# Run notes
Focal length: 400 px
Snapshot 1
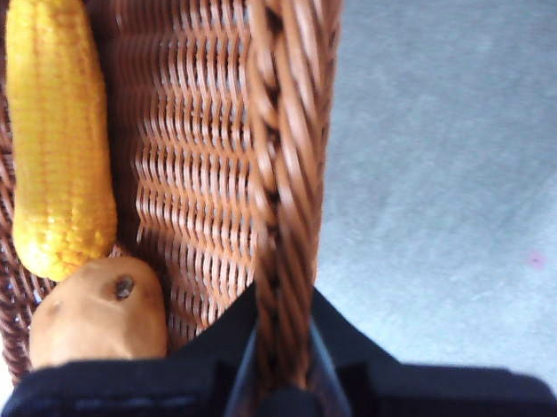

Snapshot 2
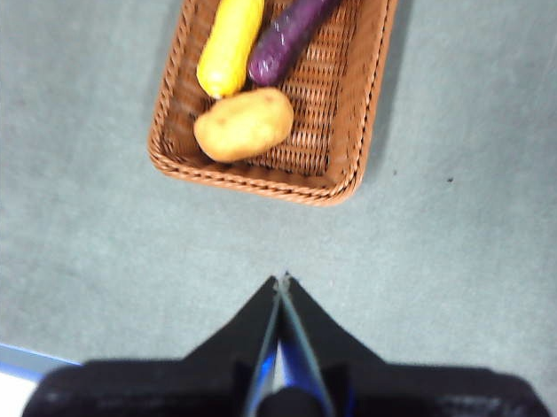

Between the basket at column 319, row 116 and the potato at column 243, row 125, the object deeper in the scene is the basket.
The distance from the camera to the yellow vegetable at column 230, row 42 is 37.7 cm.
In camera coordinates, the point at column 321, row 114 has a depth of 40.4 cm.
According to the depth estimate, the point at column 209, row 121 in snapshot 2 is 35.6 cm from the camera.
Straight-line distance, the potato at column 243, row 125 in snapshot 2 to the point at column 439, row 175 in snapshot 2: 20.0 cm.
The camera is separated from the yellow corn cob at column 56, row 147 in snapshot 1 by 17.7 cm.
